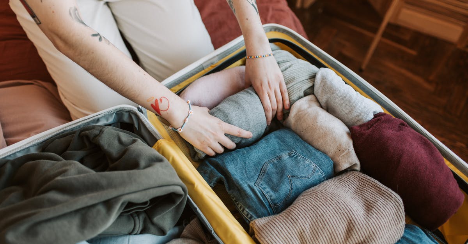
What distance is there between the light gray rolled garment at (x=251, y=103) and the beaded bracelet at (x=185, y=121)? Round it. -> 0.15 meters
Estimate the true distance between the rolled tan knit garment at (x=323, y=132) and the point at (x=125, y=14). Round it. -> 0.62 meters
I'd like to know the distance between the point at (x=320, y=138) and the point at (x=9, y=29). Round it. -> 0.97 meters
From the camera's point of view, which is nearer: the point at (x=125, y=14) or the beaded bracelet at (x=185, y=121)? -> the beaded bracelet at (x=185, y=121)
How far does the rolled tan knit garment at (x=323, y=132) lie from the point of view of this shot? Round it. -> 0.69 meters
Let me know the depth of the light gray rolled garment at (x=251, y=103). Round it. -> 0.73 meters
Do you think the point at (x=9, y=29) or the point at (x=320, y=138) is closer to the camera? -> the point at (x=320, y=138)
